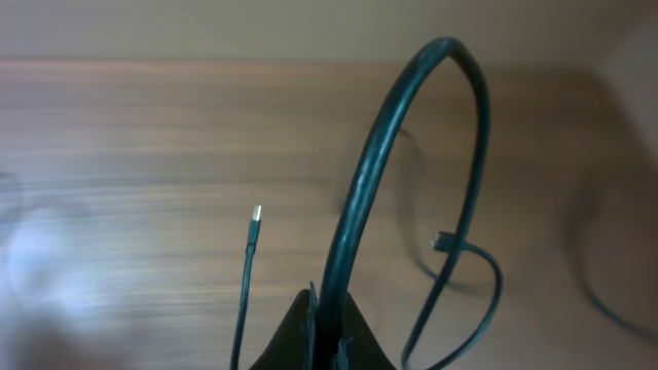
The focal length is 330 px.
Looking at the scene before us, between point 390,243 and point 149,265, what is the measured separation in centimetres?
29.9

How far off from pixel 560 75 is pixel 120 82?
77.4 cm

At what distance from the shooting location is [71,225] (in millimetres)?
408

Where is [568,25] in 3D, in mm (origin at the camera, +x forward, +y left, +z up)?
(547, -402, 264)

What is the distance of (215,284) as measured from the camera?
394mm

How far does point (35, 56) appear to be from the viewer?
521 mm

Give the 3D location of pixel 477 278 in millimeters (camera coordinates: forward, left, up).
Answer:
(430, -197, -122)

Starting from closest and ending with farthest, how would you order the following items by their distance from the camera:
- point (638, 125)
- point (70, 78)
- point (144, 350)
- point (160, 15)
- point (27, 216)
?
1. point (144, 350)
2. point (27, 216)
3. point (160, 15)
4. point (70, 78)
5. point (638, 125)

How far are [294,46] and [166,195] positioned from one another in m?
0.310

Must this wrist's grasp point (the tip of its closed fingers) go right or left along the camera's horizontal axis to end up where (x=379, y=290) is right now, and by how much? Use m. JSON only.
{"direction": "right", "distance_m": 0.067}

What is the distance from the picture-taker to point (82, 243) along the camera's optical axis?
0.400 meters

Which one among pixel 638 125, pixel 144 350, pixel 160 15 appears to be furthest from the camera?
pixel 638 125

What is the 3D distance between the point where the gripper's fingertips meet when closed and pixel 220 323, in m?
0.328

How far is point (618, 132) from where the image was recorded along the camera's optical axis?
22.70 inches

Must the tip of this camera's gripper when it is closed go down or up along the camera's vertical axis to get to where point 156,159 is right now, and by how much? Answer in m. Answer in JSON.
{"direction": "up", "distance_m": 0.069}

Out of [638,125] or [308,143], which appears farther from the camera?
[638,125]

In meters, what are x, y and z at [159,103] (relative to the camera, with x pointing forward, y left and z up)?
(0.507, 0.254, 0.124)

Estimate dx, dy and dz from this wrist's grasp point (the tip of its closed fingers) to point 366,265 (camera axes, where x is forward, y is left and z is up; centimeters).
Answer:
(32.8, -5.2, -6.9)

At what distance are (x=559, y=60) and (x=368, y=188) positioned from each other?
720 mm

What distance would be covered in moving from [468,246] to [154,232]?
1.338ft

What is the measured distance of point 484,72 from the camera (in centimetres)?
61.1

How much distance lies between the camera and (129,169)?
0.451 m

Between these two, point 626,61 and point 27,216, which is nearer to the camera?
point 27,216

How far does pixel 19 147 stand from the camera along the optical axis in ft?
1.476

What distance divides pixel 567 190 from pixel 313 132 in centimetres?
40.1

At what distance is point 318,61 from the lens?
0.578 metres

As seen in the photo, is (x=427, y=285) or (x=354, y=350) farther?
(x=427, y=285)
